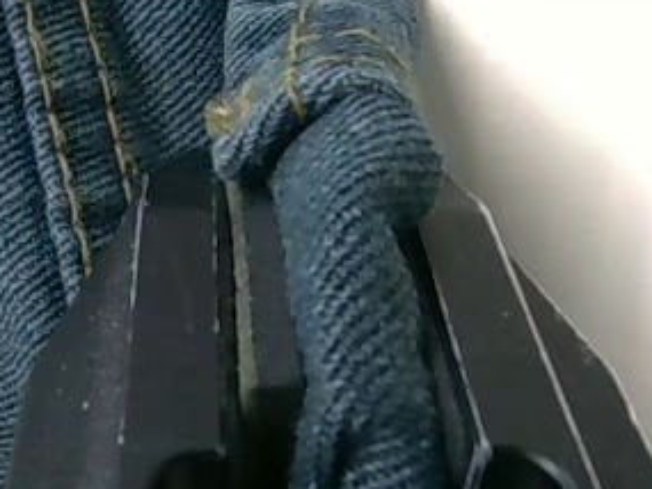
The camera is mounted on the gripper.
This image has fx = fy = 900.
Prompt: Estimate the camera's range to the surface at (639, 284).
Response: Measured from the camera, the surface at (639, 284) is 94 millimeters away.

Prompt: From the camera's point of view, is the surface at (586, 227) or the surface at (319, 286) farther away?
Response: For the surface at (319, 286) versus the surface at (586, 227), the deeper object is the surface at (586, 227).

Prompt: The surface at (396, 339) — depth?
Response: In camera coordinates, the surface at (396, 339) has a depth of 63 millimeters.

